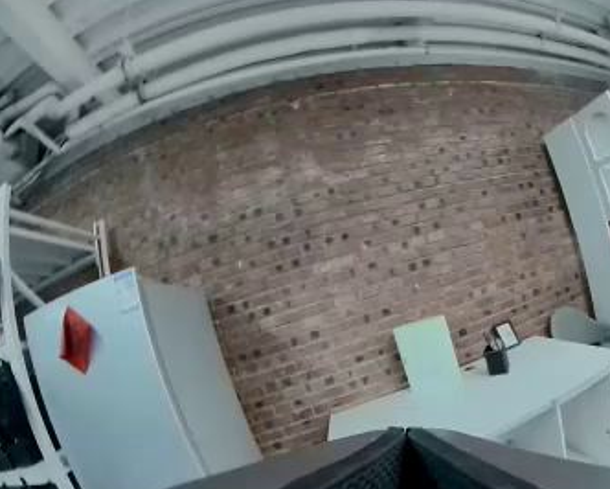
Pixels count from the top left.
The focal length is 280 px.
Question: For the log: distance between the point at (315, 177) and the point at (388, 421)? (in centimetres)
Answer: around 125.6 centimetres

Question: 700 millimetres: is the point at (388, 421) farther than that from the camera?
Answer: yes

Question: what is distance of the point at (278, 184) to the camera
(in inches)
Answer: around 60.9 inches

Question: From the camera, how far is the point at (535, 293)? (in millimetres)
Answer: around 1266 millimetres

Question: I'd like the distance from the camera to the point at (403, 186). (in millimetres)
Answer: around 1486 millimetres

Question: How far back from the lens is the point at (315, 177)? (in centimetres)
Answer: around 153.9 centimetres

